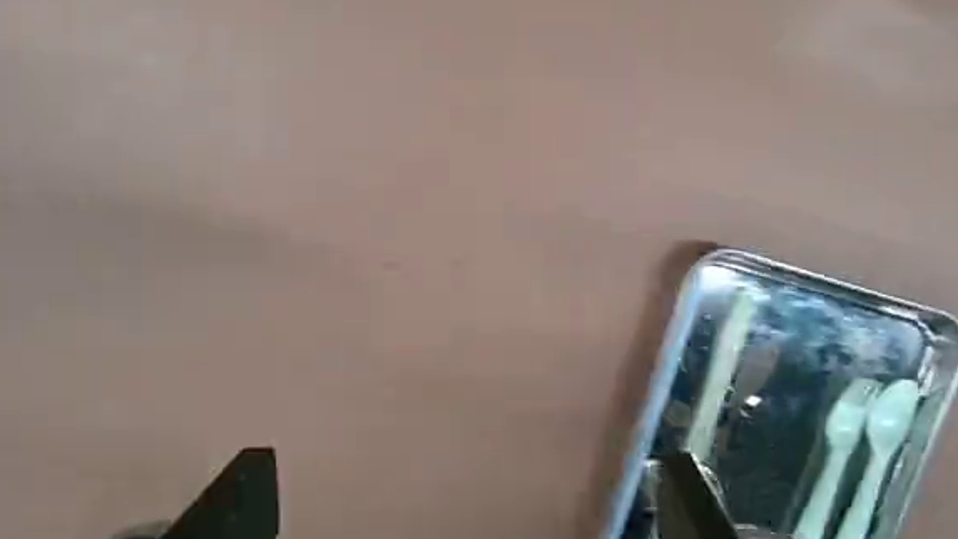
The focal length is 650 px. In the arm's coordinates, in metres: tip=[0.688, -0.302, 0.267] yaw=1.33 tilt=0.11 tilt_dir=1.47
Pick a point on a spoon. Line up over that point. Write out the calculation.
Spoon: at (891, 414)
Where the gripper would land: (455, 280)
Error right in the picture ~ 0.303 m
Error up in the picture ~ -0.099 m
Picture right, in the arm's axes = (cos(yaw), sin(yaw)) = (cos(1.33), sin(1.33)) = (0.238, 0.971)
Picture up, in the arm's axes = (-sin(yaw), cos(yaw)) = (-0.971, 0.238)
Move = error right * picture right + error up * picture up = 0.303 * (0.238, 0.971) + (-0.099) * (-0.971, 0.238) = (0.168, 0.271) m
New position = tip + move = (0.688, -0.302) + (0.168, 0.271) = (0.856, -0.031) m
Distance to move = sqrt(0.168**2 + 0.271**2) = 0.319 m
Lined up before the move (within 0.02 m)? 0.319 >= 0.02, so no
